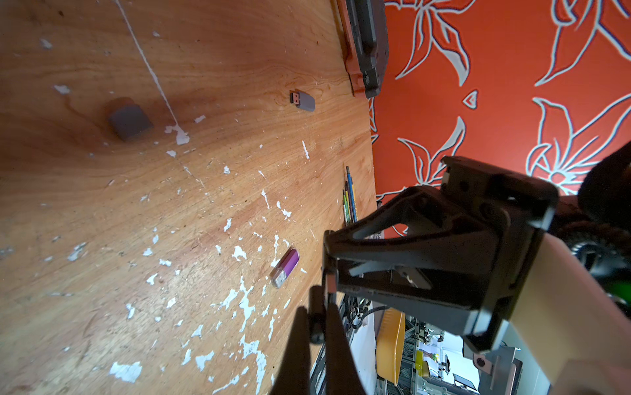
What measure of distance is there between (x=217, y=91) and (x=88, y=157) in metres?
0.098

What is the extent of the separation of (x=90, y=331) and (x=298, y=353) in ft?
0.412

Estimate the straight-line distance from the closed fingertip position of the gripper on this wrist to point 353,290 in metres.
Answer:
0.050

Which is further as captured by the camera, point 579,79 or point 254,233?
point 579,79

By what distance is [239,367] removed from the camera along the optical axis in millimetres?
209

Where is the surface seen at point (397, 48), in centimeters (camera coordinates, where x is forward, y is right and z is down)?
(61.5, 21.8, -37.1)

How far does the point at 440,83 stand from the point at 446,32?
110 millimetres

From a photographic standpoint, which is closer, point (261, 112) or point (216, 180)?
point (216, 180)

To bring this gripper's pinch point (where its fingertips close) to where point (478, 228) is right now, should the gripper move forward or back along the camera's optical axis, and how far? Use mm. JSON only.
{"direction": "forward", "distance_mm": 27}

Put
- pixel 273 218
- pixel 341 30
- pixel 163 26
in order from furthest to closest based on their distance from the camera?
pixel 341 30 > pixel 273 218 > pixel 163 26

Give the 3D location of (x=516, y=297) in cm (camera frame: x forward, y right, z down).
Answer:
(12.4, 11.1, 5.6)

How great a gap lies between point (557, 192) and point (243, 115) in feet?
0.737

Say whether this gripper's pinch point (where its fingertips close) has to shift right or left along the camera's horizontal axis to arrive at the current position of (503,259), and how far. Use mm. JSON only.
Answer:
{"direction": "right", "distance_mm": 98}

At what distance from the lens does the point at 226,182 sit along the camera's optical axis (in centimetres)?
19.3

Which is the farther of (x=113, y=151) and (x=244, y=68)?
(x=244, y=68)

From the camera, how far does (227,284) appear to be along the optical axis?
0.196 m

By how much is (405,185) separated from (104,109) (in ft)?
2.442

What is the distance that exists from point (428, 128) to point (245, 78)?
1.955 ft

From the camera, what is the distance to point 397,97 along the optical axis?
0.658 metres

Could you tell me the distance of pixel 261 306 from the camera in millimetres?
235

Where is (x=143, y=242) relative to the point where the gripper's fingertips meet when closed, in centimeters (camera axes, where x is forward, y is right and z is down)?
(4.2, -10.9, -2.1)

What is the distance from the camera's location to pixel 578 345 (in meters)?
0.093

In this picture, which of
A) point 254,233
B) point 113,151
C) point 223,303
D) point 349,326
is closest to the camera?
point 113,151

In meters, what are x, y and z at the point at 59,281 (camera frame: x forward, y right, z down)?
(0.107, -0.125, 0.041)

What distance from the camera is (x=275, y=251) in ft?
0.839

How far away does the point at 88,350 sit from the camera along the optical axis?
0.116 meters

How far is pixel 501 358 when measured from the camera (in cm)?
65.0
